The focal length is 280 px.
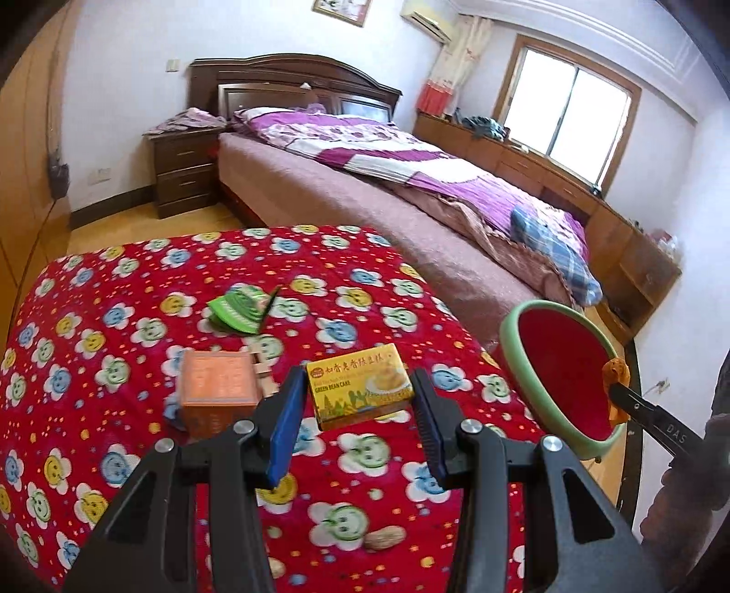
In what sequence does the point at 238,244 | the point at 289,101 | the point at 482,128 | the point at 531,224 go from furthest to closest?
the point at 482,128
the point at 289,101
the point at 531,224
the point at 238,244

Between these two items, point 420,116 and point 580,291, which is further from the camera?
point 420,116

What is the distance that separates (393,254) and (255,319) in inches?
8.91

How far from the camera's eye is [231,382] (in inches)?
6.04

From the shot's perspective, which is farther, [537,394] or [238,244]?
[238,244]

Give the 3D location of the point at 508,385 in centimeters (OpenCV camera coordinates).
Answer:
(15.1, 8.6, 25.1)

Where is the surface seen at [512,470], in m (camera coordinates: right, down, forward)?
(0.043, 0.049, 0.061)

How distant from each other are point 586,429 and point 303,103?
2345mm

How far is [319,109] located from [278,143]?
913 mm

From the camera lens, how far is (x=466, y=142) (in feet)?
8.503

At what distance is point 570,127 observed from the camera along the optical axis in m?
2.042

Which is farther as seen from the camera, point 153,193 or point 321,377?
point 153,193

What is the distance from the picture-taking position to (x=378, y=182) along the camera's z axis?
101.2 centimetres

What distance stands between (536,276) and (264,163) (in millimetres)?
1118

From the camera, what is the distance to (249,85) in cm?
136.2

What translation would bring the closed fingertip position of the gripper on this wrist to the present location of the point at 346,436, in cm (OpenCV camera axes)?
(-1.1, 6.4, 5.7)

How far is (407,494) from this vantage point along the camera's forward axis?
0.530 ft

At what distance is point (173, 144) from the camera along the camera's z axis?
1110mm

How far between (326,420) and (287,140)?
1446mm

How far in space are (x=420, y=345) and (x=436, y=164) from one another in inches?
58.24

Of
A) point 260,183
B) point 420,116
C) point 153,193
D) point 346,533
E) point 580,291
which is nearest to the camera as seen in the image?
point 346,533

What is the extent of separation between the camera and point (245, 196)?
4.076 ft

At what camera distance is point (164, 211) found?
1.303 meters

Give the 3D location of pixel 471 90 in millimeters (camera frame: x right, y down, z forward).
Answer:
(1349, -2592, 2513)

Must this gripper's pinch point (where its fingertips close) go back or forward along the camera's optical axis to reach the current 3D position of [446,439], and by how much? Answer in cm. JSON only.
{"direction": "back", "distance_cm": 5.8}

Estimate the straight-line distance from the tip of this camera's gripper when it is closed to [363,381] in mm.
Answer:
22

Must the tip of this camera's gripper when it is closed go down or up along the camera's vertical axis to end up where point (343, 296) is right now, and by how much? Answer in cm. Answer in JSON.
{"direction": "up", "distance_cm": 4.1}
